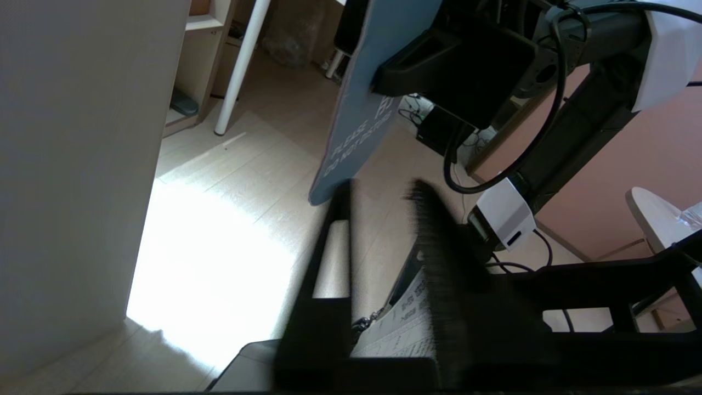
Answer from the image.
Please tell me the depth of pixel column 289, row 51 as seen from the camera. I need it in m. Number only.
2.07
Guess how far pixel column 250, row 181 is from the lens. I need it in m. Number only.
1.37
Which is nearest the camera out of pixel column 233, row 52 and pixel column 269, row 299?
pixel column 269, row 299
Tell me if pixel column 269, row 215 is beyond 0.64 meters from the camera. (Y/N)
Y
